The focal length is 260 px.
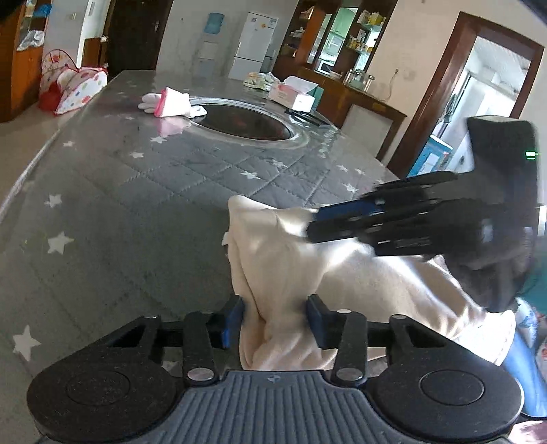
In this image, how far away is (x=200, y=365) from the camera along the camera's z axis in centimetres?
6.3

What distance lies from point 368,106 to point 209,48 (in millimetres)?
3096

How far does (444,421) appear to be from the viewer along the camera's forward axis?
0.04 m

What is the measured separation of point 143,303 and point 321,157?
406 millimetres

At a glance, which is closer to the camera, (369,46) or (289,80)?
(289,80)

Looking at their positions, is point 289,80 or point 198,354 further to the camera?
point 289,80

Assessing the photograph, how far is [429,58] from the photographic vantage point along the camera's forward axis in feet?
5.01

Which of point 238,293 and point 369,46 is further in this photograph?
point 369,46

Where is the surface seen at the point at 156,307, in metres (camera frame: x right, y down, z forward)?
(-0.080, 0.046, 0.153)

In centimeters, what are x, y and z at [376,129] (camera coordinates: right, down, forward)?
(101.9, -111.5, 224.2)

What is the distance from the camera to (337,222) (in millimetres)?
197

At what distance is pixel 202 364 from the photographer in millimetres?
63

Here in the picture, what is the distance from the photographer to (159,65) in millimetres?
3148

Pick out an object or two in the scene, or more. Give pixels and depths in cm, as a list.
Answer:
- glossy table [102,212]: 19.3 cm

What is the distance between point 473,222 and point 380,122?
253.3 centimetres

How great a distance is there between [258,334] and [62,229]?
18.9 cm

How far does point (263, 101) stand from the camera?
0.69m

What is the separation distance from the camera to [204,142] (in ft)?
1.16
